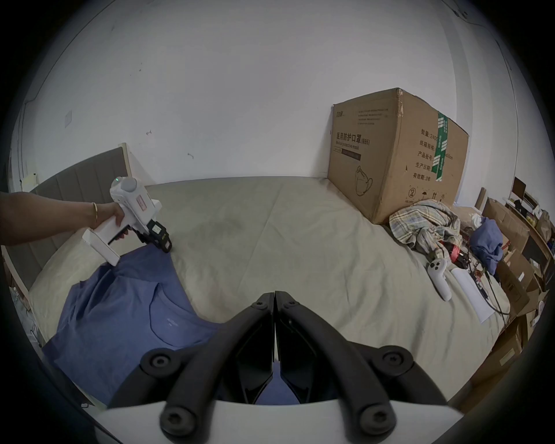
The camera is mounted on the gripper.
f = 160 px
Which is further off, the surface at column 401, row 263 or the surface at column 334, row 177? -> the surface at column 334, row 177
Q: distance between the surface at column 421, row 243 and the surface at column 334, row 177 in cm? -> about 66.5 centimeters
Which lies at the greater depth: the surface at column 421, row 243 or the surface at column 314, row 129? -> the surface at column 314, row 129
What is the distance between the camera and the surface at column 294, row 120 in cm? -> about 87.9 centimeters
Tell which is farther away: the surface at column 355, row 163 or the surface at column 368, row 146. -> the surface at column 355, row 163
